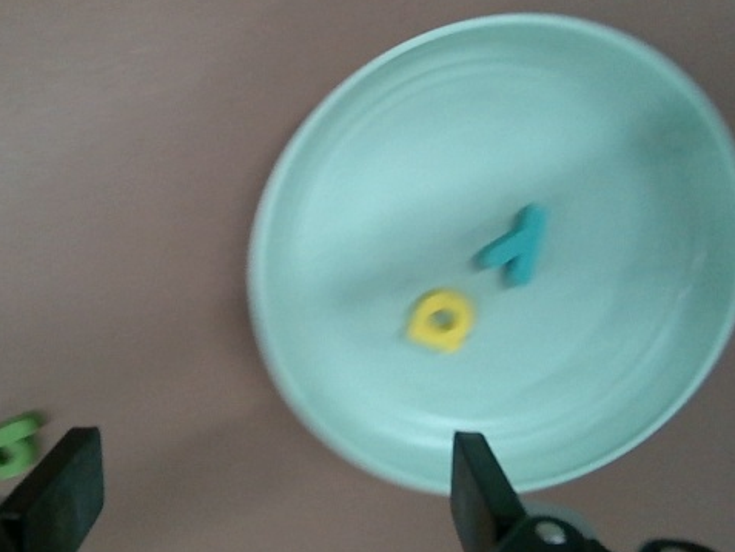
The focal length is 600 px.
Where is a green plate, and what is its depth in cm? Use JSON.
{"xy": [333, 242], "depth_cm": 25.1}
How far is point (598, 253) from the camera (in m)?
0.257
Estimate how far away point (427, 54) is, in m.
0.224
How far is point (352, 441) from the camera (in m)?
0.258
